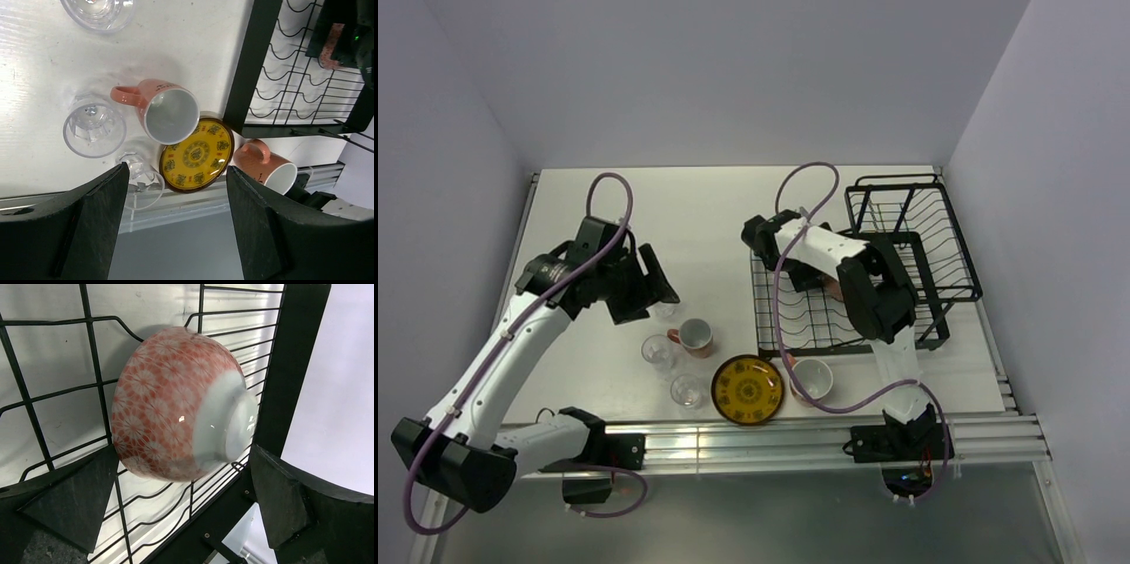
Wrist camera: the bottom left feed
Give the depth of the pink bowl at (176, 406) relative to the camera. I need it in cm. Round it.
12 cm
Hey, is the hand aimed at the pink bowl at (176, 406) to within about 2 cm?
No
